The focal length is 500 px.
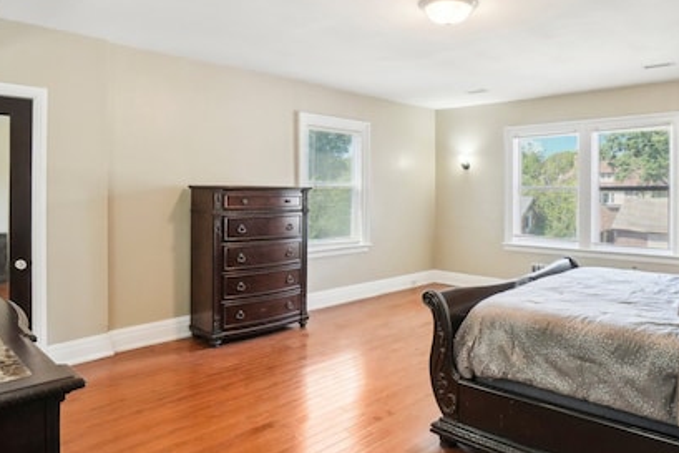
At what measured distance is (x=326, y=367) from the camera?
3.94 meters

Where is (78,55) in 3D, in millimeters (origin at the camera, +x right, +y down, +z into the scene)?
(-1994, -1340, 4127)

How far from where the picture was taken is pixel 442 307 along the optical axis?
262 centimetres

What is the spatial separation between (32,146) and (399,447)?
3351 millimetres

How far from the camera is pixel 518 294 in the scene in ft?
9.18

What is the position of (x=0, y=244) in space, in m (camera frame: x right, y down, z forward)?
(-2.37, 0.11, 3.92)

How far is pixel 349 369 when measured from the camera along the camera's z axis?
12.8 ft

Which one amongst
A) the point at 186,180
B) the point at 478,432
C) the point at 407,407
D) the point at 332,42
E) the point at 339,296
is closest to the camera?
the point at 478,432

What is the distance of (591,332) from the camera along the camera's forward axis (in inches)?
85.6

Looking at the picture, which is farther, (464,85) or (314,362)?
(464,85)

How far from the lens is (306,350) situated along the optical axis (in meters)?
4.36

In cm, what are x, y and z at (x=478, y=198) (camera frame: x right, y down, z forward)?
(194, -40, 675)

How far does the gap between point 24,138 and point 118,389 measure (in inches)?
76.2

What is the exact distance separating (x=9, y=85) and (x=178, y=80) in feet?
4.22

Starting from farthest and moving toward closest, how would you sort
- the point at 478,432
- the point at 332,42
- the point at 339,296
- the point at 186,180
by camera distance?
the point at 339,296
the point at 186,180
the point at 332,42
the point at 478,432

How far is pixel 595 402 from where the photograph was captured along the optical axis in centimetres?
211

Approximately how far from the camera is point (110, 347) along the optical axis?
440 centimetres

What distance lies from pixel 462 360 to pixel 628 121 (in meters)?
4.10

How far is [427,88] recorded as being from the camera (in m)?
5.71

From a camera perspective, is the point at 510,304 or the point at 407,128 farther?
the point at 407,128

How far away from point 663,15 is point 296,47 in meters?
2.78

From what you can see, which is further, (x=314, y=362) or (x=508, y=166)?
(x=508, y=166)

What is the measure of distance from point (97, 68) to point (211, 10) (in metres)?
1.33
